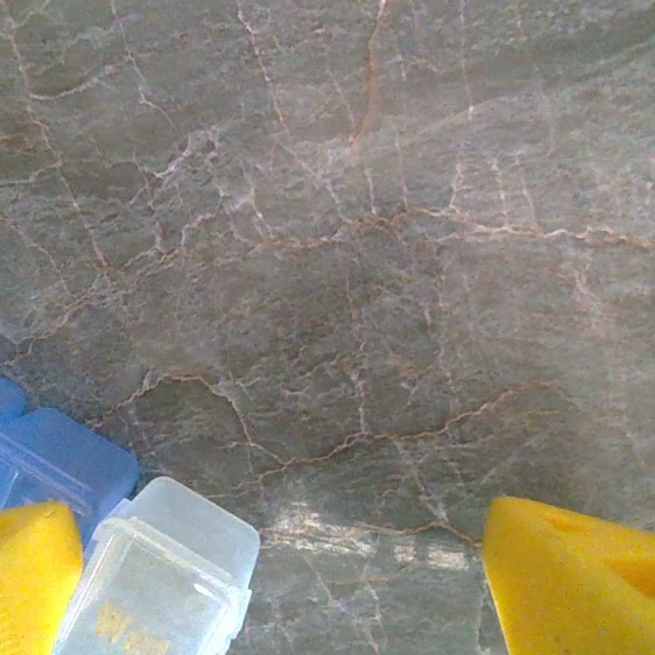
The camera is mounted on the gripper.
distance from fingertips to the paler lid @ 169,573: 2.0 centimetres.
